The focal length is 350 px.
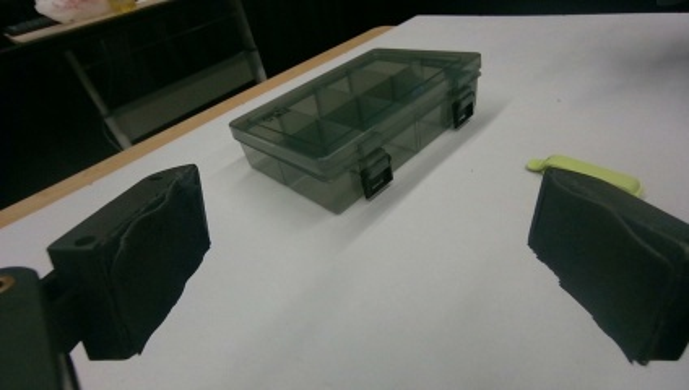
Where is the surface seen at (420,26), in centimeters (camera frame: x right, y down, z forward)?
(13.2, -29.4, 61.2)

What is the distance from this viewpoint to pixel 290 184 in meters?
0.29

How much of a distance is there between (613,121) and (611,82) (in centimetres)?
8.0

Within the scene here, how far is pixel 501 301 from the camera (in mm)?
180

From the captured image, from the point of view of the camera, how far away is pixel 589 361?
0.15 m

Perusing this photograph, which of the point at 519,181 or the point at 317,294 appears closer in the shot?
the point at 317,294

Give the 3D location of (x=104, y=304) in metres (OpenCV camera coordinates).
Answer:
(-0.042, 0.019, 0.061)

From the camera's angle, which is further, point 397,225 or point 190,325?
point 397,225

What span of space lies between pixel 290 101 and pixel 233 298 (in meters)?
0.20

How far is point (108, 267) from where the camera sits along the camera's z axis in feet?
0.20

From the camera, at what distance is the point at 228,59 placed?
1.85m

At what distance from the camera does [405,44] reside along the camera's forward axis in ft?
1.80

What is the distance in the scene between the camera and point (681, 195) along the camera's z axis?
213 millimetres

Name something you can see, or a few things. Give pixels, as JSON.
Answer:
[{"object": "clip", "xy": [585, 171]}, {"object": "box", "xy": [358, 122]}]

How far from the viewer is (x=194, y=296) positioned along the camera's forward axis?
0.22 metres

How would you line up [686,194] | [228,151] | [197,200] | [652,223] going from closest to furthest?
1. [652,223]
2. [197,200]
3. [686,194]
4. [228,151]

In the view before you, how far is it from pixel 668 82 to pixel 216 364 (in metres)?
0.43

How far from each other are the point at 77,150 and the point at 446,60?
5.779 feet
